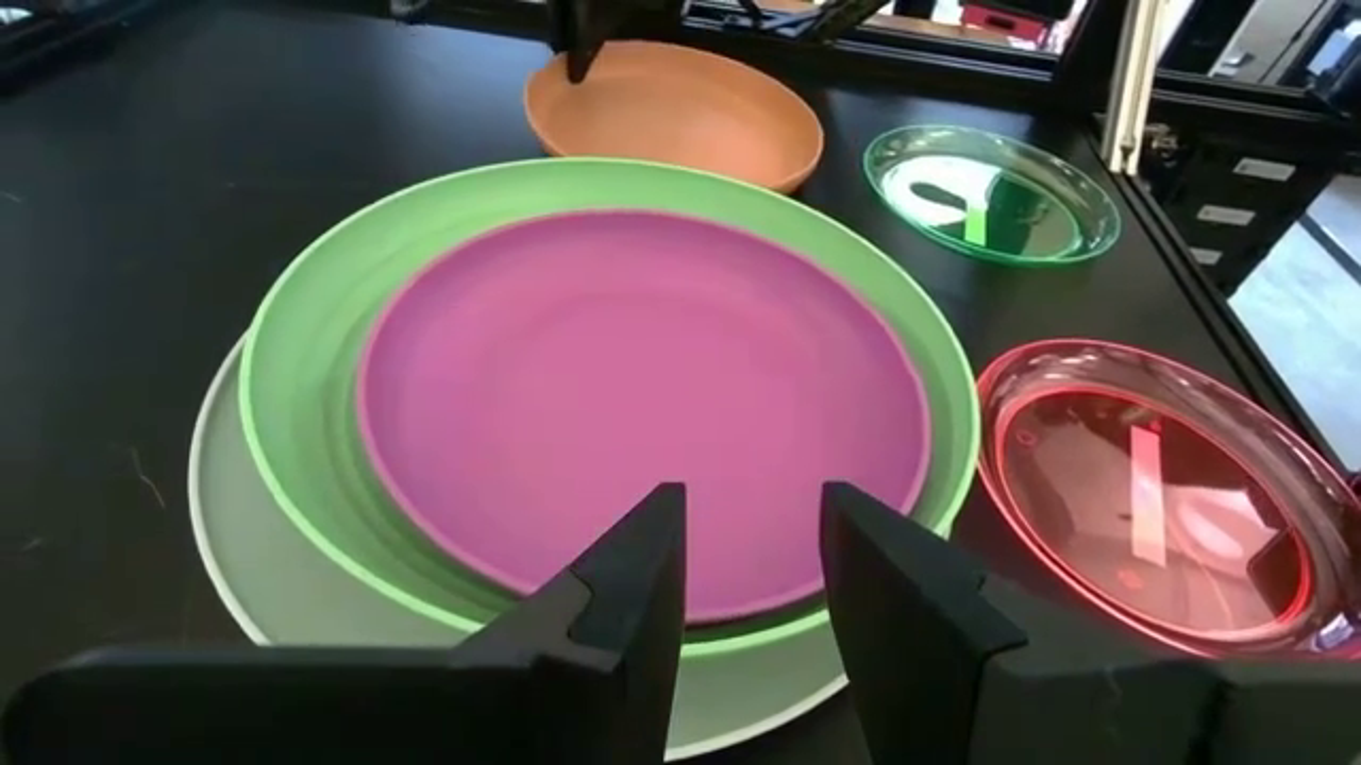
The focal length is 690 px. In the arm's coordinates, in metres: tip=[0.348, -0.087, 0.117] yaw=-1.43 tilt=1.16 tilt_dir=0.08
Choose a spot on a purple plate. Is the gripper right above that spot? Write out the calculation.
Purple plate: at (636, 383)
Going straight down, the gripper lands: below the image
Gap right in the image ≈ -0.017 m
Gap up in the image ≈ 0.139 m
Image right, in the arm's axes = (cos(yaw), sin(yaw)) = (cos(-1.43), sin(-1.43)) = (0.140, -0.990)
Image up, in the arm's axes = (-sin(yaw), cos(yaw)) = (0.990, 0.140)
Move = gap right × image right + gap up × image up = -0.017 × (0.140, -0.990) + 0.139 × (0.990, 0.140) = (0.135, 0.036) m
Goal = tip + move = (0.348, -0.087) + (0.135, 0.036) = (0.483, -0.051) m
Distance to move = √(0.135² + 0.036²) = 0.140 m
Lined up (within 0.02 m)? 0.140 ≥ 0.02, so no
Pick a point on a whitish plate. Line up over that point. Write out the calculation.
Whitish plate: at (269, 564)
Going straight down, the gripper lands: below the image
Gap right in the image ≈ -0.125 m
Gap up in the image ≈ 0.048 m
Image right, in the arm's axes = (cos(yaw), sin(yaw)) = (cos(-1.43), sin(-1.43)) = (0.140, -0.990)
Image up, in the arm's axes = (-sin(yaw), cos(yaw)) = (0.990, 0.140)
Move = gap right × image right + gap up × image up = -0.125 × (0.140, -0.990) + 0.048 × (0.990, 0.140) = (0.030, 0.130) m
Goal = tip + move = (0.348, -0.087) + (0.030, 0.130) = (0.378, 0.043) m
Distance to move = √(0.030² + 0.130²) = 0.133 m
Lined up before the move (within 0.02 m)? 0.133 ≥ 0.02, so no
